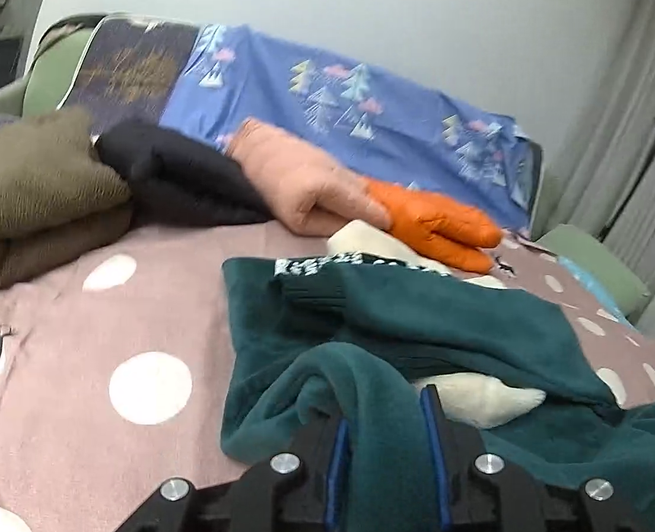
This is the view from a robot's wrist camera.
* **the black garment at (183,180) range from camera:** 43.4 cm
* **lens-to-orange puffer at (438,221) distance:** 56.3 cm
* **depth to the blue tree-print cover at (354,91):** 119.8 cm
